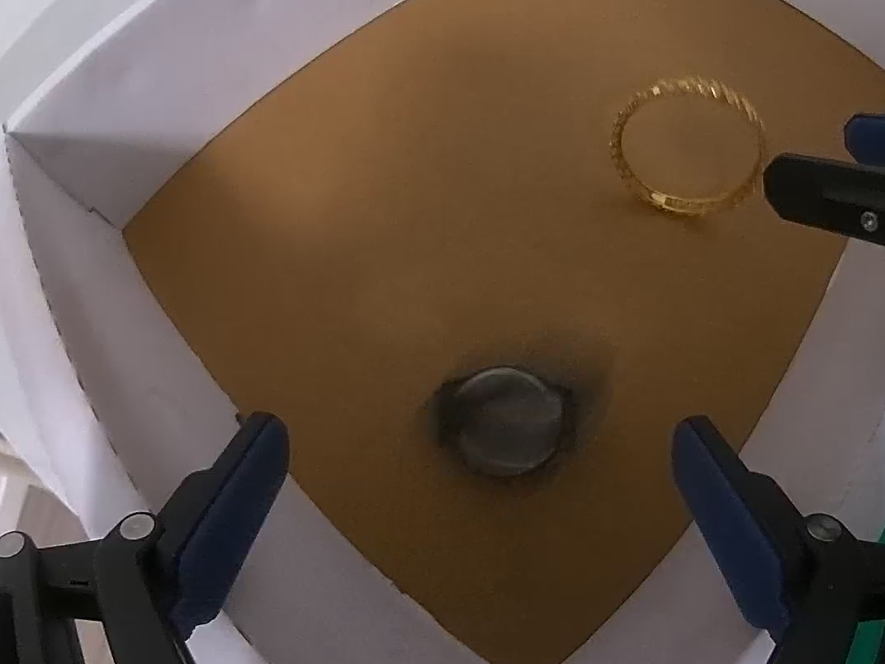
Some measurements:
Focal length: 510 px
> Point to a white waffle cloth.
I can't spot any white waffle cloth.
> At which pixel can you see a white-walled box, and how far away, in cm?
(333, 8), 24.5 cm
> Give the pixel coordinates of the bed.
I don't see the bed anywhere in the frame.
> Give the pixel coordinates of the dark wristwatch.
(505, 421)
